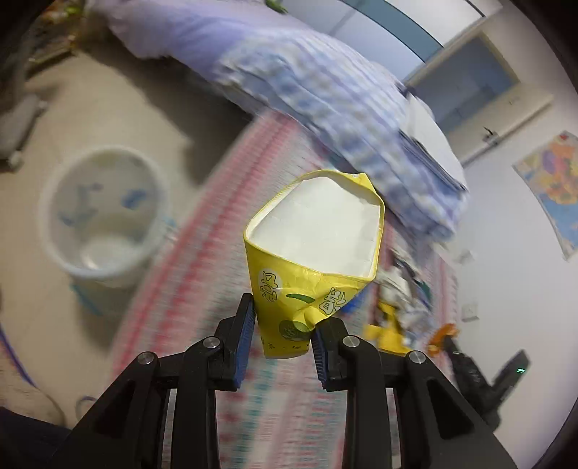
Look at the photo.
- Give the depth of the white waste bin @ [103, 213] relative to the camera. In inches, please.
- 12.2 in
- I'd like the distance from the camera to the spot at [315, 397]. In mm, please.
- 239 mm
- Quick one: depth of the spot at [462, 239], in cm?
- 112.1 cm
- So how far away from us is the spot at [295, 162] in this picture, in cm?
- 37.7 cm
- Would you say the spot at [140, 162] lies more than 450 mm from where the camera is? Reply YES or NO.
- NO
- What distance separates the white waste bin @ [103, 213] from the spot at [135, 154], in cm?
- 15.8 cm
